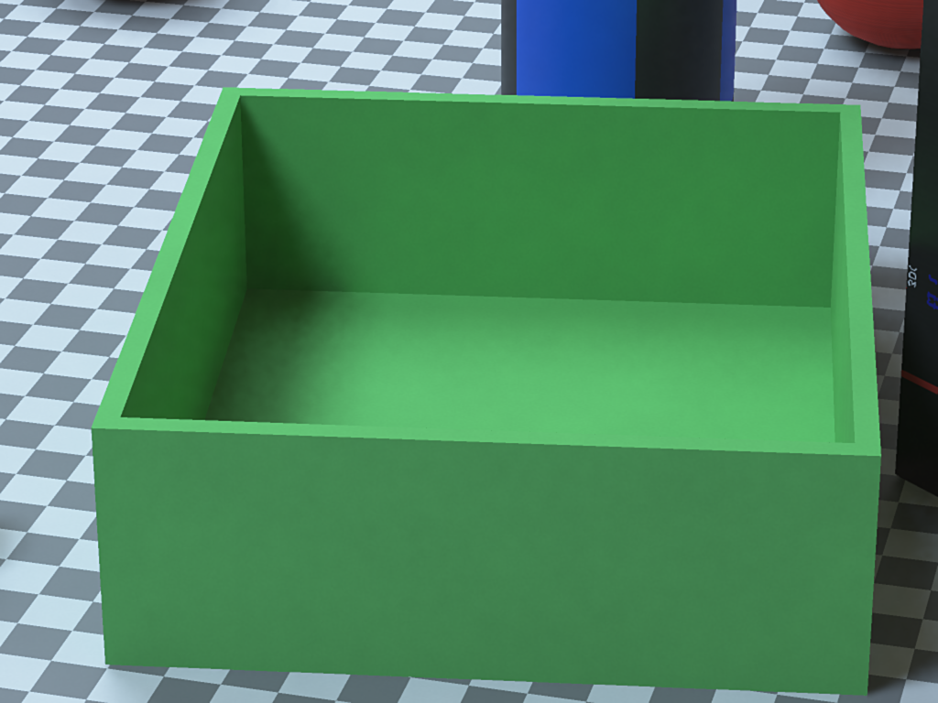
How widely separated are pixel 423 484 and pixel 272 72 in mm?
378

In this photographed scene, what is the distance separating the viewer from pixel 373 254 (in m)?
0.944

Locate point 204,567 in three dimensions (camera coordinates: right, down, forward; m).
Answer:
(-0.060, 0.049, 0.766)

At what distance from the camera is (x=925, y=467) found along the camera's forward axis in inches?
33.41

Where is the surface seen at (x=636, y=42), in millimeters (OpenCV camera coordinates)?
(47, -86, 947)

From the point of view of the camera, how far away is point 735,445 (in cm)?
74.4

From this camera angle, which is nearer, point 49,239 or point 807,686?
point 807,686

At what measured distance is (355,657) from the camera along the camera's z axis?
773mm

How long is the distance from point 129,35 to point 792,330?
30.8 cm

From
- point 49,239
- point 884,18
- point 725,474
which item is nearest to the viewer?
point 725,474

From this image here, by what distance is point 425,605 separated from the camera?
76.6cm

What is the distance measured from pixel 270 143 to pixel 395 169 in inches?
1.38

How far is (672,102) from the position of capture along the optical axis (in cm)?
92.1

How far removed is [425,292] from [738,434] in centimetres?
11.7

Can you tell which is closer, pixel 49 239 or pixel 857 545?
pixel 857 545

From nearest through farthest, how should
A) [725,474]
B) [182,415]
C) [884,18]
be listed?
[725,474] < [182,415] < [884,18]

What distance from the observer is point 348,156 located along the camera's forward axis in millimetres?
932

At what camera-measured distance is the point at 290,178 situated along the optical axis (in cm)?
93.6

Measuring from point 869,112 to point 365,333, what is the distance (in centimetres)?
22.6

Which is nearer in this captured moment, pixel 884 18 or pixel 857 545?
pixel 857 545

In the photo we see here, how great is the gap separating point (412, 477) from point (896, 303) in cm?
24.2

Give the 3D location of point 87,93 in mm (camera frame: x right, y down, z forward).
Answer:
(-123, -83, 1090)

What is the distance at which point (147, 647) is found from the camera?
0.777m
